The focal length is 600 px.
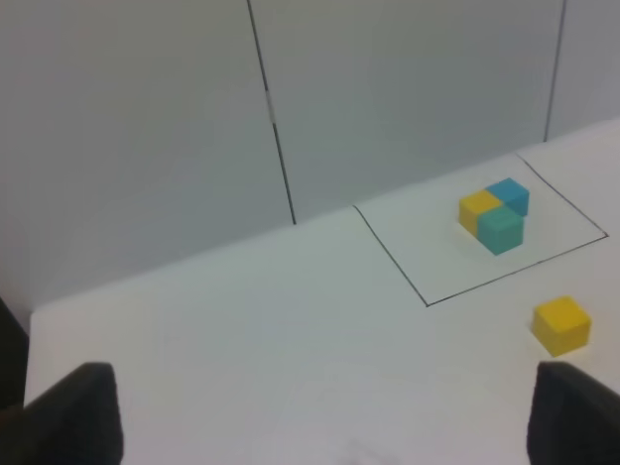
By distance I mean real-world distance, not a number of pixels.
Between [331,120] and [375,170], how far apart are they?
4.24 inches

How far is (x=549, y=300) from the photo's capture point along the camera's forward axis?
0.663m

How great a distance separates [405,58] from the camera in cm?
74.7

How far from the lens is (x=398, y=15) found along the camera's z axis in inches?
28.00

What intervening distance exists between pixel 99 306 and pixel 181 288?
0.108m

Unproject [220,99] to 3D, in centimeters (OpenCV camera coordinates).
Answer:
(-10.4, -15.5, 70.3)

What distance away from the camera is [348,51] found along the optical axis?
71.8 cm

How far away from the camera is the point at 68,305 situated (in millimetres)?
802

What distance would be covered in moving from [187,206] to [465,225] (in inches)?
14.03

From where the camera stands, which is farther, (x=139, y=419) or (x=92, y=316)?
(x=92, y=316)

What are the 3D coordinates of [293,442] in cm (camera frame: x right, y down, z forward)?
(-1.6, 20.3, 58.8)

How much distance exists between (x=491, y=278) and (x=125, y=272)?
1.544ft

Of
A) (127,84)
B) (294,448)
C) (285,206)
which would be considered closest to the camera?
(294,448)

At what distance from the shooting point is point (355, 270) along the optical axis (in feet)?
2.468

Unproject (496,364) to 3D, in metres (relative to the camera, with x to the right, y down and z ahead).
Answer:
(0.188, 0.133, 0.614)

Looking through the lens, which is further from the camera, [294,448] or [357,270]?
[357,270]

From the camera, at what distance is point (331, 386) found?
0.629 meters

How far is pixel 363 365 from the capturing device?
2.104ft

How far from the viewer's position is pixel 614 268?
68.1 centimetres

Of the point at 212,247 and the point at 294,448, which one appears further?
the point at 212,247

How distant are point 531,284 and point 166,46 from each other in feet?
1.573

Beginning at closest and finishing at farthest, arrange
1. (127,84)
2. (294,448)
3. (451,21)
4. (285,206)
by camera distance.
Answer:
(294,448) < (127,84) < (451,21) < (285,206)

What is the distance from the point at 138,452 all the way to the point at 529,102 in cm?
66.5
